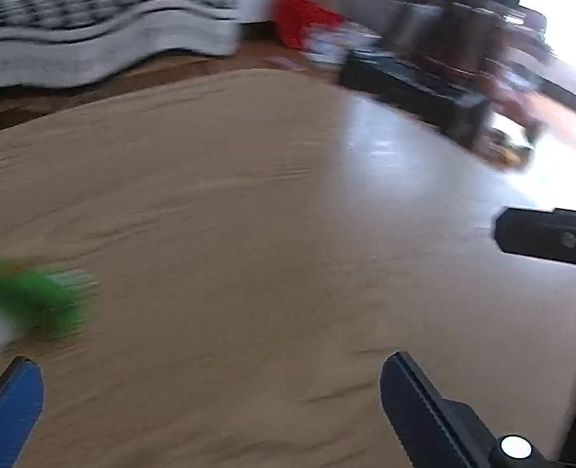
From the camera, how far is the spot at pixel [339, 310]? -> 28.2cm
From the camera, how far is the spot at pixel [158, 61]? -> 98.1cm
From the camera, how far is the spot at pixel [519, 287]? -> 33.6cm
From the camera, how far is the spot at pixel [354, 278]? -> 30.6cm
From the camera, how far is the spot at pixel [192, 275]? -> 28.1cm
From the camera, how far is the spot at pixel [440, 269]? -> 33.2cm
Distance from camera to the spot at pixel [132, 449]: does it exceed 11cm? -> Yes
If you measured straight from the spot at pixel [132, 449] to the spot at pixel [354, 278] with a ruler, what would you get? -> 18.5cm
